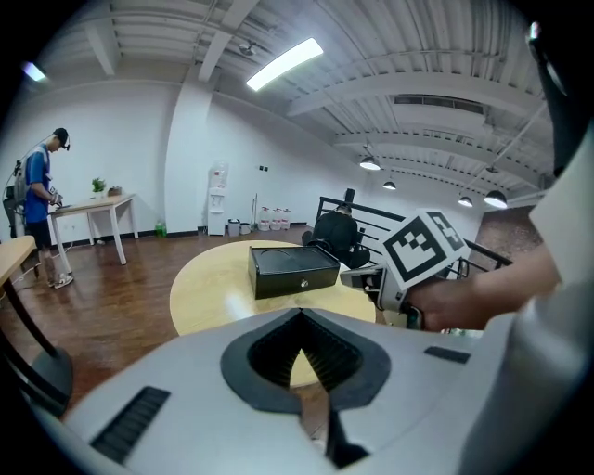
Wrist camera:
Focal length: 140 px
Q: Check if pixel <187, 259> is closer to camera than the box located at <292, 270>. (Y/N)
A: N
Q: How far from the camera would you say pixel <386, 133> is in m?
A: 2.59 meters
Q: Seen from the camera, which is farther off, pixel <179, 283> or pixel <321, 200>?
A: pixel <321, 200>
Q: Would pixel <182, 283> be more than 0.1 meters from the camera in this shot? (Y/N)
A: Y
